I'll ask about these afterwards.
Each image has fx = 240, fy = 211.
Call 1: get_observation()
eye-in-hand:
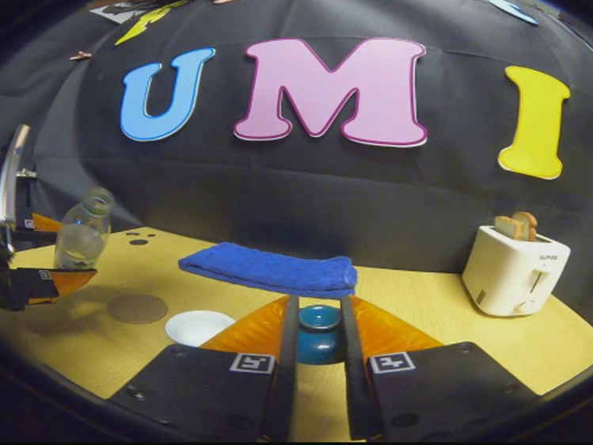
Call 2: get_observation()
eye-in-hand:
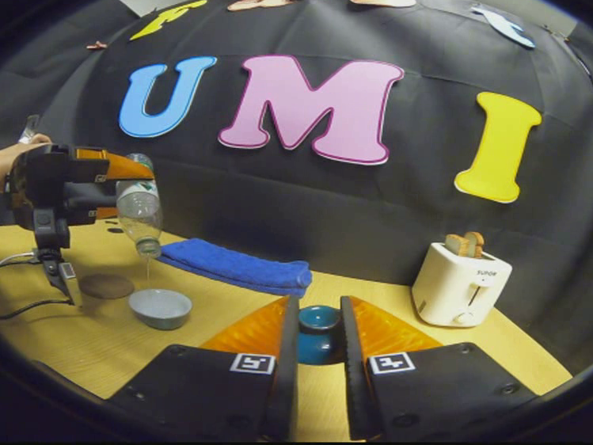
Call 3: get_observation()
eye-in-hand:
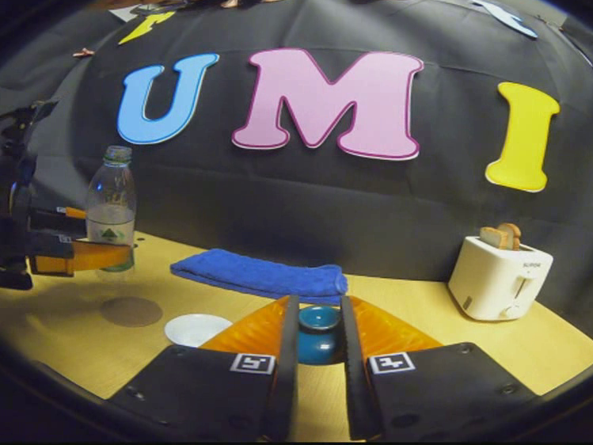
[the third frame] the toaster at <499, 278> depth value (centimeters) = 25.0
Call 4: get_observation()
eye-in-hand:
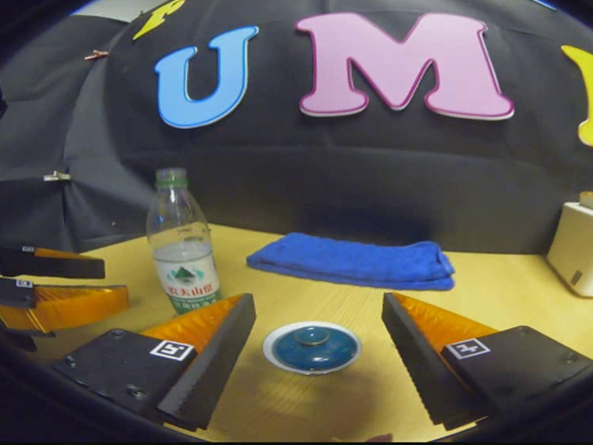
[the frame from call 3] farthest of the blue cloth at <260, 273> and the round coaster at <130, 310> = blue cloth
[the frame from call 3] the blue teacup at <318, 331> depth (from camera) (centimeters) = 11.3
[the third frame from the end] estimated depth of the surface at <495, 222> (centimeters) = 40.8
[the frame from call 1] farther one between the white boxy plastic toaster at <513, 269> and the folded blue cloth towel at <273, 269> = folded blue cloth towel
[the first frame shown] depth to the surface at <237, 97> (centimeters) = 42.9
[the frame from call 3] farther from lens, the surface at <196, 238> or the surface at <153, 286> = surface at <196, 238>
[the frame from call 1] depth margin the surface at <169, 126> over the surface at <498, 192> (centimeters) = 14.4
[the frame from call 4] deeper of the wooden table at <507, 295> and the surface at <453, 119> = surface at <453, 119>
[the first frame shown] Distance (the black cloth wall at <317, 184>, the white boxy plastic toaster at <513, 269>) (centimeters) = 39.6
